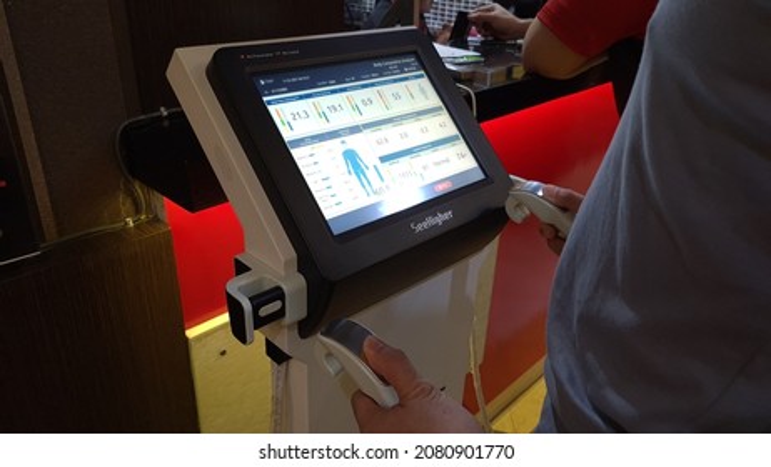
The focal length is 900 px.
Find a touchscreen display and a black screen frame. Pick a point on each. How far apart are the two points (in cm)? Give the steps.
Touchscreen display: at (367, 137), depth ≈ 104.2 cm
Black screen frame: at (291, 179), depth ≈ 95.3 cm
Offset in the image plane ≈ 9.6 cm
Depth offset = 104.2 - 95.3 = 8.9 cm
Distance = √(offset in the image plane² + depth offset²) = √(9.6² + 8.9²) = 13.1 cm
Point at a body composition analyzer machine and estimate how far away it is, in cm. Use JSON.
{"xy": [349, 209], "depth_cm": 99.5}
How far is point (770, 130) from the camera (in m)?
0.771
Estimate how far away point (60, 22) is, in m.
1.070
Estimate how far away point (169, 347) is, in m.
1.285
